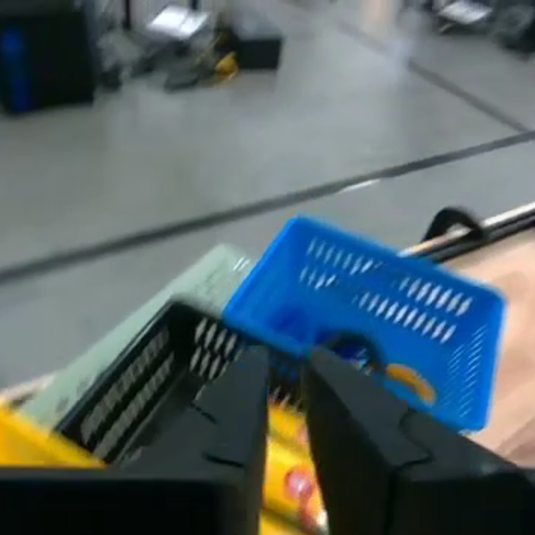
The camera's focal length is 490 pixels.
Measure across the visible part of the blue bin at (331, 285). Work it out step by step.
Real size ≈ 15.5 cm
Edges: (260, 262), (494, 368)
Apparent size = √((494 - 260)² + (368 - 262)²) = 257 px
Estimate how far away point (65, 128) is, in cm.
243.0
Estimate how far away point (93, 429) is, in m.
0.265
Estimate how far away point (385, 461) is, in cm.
6.3
